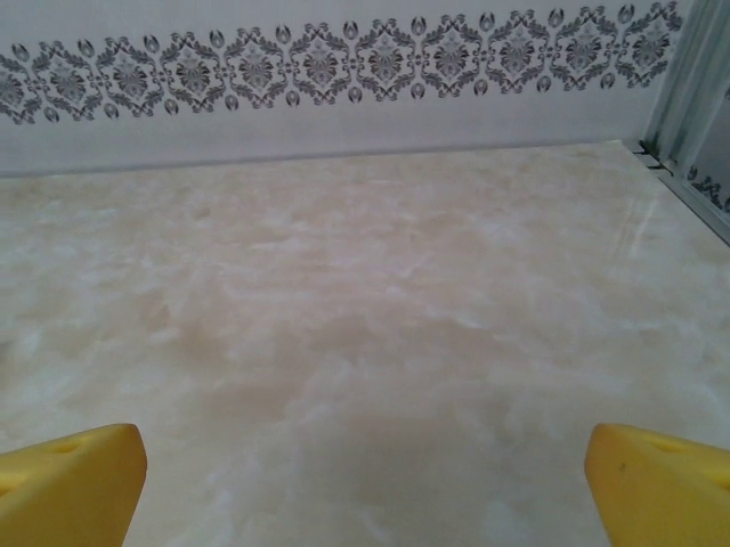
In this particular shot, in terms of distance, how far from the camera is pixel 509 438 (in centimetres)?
20.2

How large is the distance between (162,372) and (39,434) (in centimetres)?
6.1

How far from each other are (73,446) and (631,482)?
0.331 feet

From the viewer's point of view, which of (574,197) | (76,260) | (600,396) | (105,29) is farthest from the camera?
(105,29)

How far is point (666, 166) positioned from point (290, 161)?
0.366 meters

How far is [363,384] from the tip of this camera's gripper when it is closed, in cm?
13.6

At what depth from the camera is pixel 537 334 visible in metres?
0.247

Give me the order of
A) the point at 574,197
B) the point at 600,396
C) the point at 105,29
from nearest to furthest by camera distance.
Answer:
the point at 600,396 → the point at 574,197 → the point at 105,29

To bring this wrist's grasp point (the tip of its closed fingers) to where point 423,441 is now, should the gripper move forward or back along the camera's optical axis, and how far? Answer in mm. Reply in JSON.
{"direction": "forward", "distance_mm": 109}

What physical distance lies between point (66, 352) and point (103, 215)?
15.1 cm

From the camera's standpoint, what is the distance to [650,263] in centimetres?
28.6

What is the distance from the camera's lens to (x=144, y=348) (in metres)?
0.254

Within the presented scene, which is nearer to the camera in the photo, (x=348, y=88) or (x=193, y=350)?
(x=193, y=350)

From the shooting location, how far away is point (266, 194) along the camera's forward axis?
1.235 feet

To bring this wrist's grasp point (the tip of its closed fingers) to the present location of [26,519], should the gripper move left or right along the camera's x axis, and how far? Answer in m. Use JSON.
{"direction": "left", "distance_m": 0.049}

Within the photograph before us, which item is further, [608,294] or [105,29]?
[105,29]

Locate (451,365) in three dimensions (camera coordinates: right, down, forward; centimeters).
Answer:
(4.5, 4.5, 23.4)

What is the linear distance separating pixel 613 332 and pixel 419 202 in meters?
0.170

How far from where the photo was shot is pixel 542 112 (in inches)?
17.25

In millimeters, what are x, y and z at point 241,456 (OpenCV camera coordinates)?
(-56, 81, 202)

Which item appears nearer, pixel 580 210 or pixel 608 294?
pixel 608 294

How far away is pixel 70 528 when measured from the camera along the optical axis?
0.235ft

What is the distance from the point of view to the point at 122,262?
31.7 cm

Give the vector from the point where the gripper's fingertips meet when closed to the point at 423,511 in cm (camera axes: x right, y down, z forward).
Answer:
(2.3, 5.9, 8.7)

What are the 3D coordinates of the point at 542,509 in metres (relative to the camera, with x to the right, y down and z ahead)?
(0.071, 0.093, 0.178)

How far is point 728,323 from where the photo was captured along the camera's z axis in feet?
0.803

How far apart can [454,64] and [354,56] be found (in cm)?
9.3
